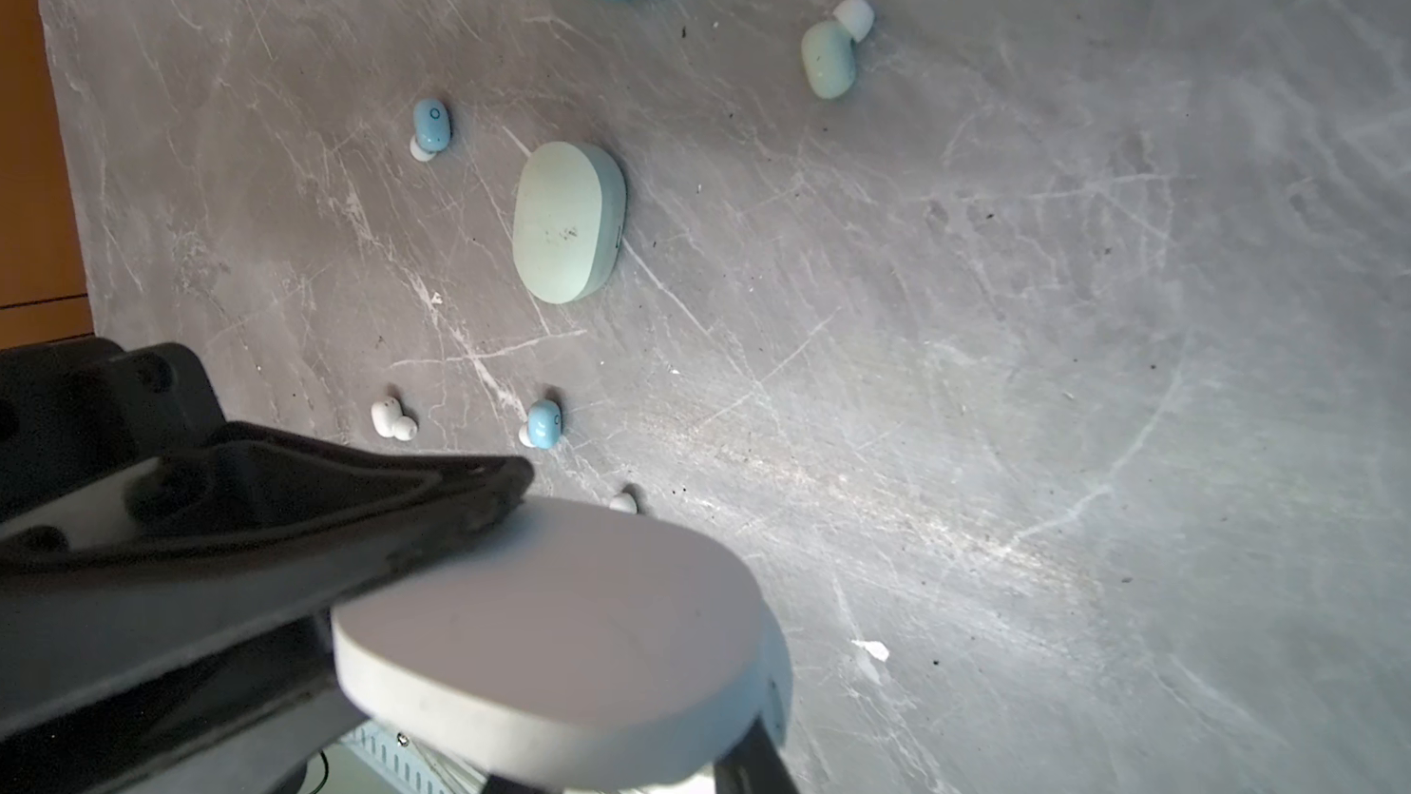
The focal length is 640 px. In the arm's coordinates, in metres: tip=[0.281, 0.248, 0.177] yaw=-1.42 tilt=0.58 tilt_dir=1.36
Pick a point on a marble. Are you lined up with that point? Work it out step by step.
Marble: pixel (1079, 339)
Where the gripper would land: (865, 397)
Offset right in the image ≈ 0.060 m
Offset up in the image ≈ 0.027 m
Image right, in the arm's axes = (cos(yaw), sin(yaw)) = (cos(-1.42), sin(-1.42)) = (0.150, -0.989)
Image up, in the arm's axes = (-sin(yaw), cos(yaw)) = (0.989, 0.150)
Move = offset right × image right + offset up × image up = 0.060 × (0.150, -0.989) + 0.027 × (0.989, 0.150) = (0.036, -0.055) m
Goal = tip + move = (0.281, 0.248) + (0.036, -0.055) = (0.317, 0.193) m
Distance to move = √(0.036² + (-0.055)²) = 0.066 m
Lined up (within 0.02 m)? 0.066 ≥ 0.02, so no
